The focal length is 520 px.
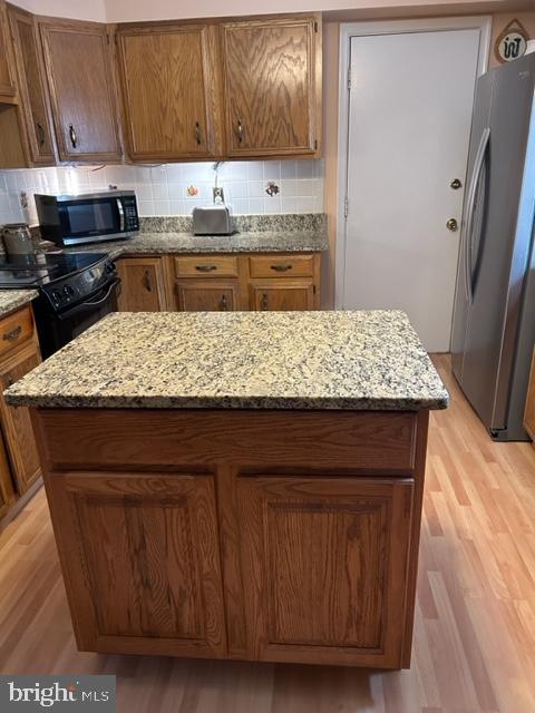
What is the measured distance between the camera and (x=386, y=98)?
3301 millimetres

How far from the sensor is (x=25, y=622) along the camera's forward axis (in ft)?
5.55

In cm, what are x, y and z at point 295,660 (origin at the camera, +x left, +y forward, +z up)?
(-7, 138, -80)

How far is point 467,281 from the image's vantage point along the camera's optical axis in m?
2.87

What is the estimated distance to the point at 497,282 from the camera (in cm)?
252

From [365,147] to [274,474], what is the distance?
281cm

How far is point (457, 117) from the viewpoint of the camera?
3291 mm

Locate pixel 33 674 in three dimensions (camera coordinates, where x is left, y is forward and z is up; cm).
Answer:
(67, 151, -91)

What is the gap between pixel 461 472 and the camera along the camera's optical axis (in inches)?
94.8

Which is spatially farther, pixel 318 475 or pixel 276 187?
pixel 276 187

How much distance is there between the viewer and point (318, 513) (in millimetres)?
1221

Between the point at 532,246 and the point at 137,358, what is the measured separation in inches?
73.2

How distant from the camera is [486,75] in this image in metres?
2.70

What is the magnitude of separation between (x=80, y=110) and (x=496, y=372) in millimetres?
2748

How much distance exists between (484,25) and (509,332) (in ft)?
6.51

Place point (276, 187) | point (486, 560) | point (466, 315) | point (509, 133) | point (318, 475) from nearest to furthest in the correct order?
point (318, 475) → point (486, 560) → point (509, 133) → point (466, 315) → point (276, 187)

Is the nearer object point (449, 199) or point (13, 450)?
point (13, 450)

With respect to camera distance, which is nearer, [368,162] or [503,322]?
[503,322]

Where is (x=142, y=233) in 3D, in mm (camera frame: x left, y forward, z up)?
(902, 3775, 886)

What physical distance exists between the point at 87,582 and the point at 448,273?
10.1 feet

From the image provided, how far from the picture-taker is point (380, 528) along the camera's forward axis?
1.22 metres

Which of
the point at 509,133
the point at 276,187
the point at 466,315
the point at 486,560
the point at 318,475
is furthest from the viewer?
the point at 276,187

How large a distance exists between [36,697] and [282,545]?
0.79 m
